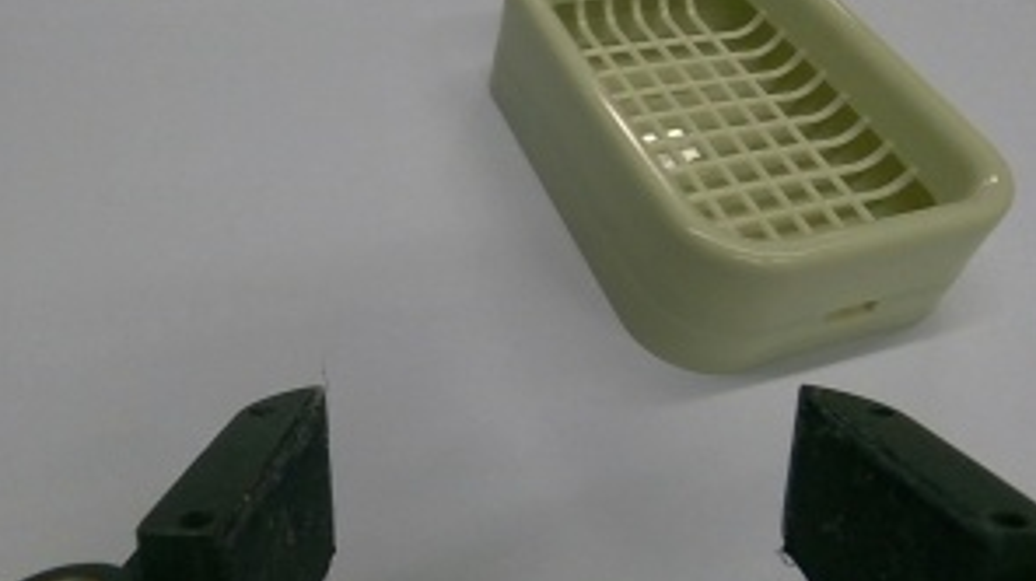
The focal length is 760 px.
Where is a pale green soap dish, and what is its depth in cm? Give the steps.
Pixel: (782, 190)
Edges: (540, 173), (1006, 173)
Size in pixels = 1006 - 540 = 466 px
Actual size ≈ 10.4 cm
Depth = focal length × actual size / size in pixels = 760 × 10.4 / 466 = 17.0 cm
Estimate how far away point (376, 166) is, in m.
0.20
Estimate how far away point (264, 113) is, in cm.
20.5
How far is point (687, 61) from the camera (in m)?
0.21
